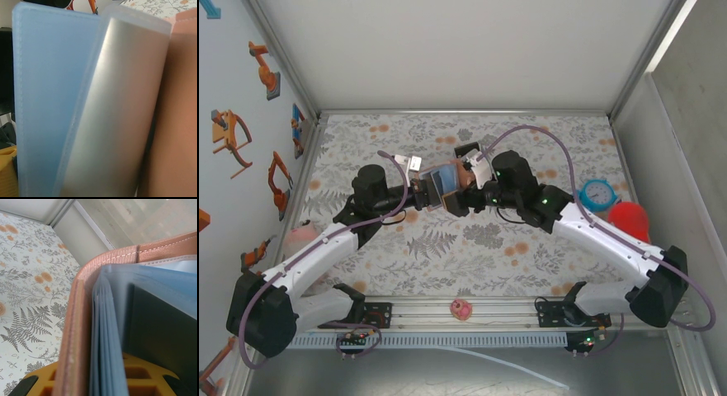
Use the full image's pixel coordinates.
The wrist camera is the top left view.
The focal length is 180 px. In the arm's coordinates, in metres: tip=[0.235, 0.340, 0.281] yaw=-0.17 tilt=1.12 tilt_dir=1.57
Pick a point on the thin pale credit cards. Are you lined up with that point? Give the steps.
Thin pale credit cards: pixel (116, 109)
Going straight down, the gripper lands at: (113, 152)
Offset right in the picture ≈ 0.015 m
Offset up in the picture ≈ 0.002 m
Picture right, in the arm's axes = (cos(yaw), sin(yaw)) = (cos(-0.17), sin(-0.17)) = (0.986, -0.169)
Picture up, in the arm's axes = (-sin(yaw), cos(yaw)) = (0.169, 0.986)
Move = offset right · picture right + offset up · picture up = 0.015 · (0.986, -0.169) + 0.002 · (0.169, 0.986) = (0.015, -0.001) m
Goal = tip + move = (0.235, 0.340) + (0.015, -0.001) = (0.250, 0.339) m
Distance to move = √(0.015² + (-0.001)²) = 0.015 m
Lined up (within 0.02 m)? 0.015 < 0.02, so yes
